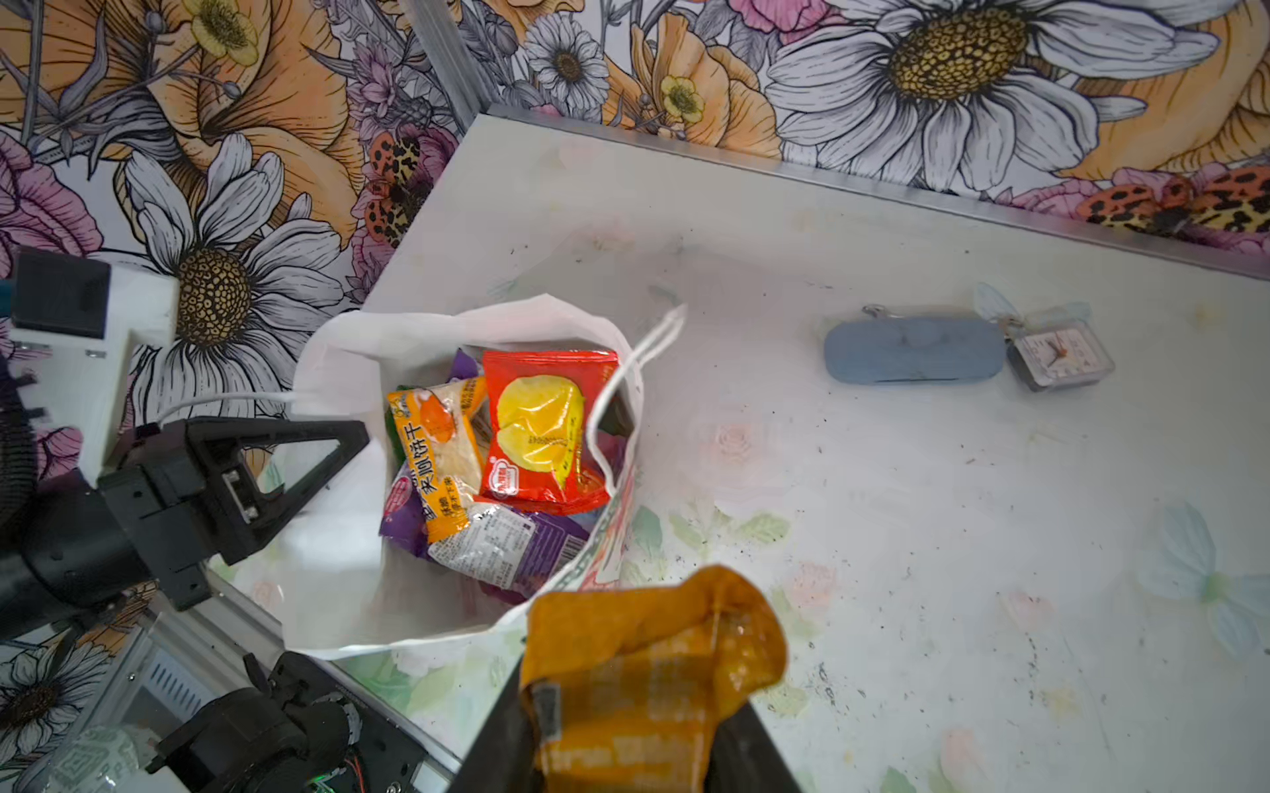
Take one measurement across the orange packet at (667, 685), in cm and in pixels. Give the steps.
True span ≈ 3.8 cm
Edges: (526, 710), (786, 665)
Apparent span = √((786 − 526)² + (710 − 665)²) = 264 px
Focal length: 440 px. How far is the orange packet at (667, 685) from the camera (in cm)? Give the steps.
Distance from the camera = focal length × true span / apparent span = 440 × 3.8 / 264 = 6.3 cm
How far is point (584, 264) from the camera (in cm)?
57.7
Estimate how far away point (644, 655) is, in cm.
6.3
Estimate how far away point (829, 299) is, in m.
0.500
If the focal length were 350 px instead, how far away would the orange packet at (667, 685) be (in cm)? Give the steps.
Distance from the camera = focal length × true span / apparent span = 350 × 3.8 / 264 = 5.0 cm
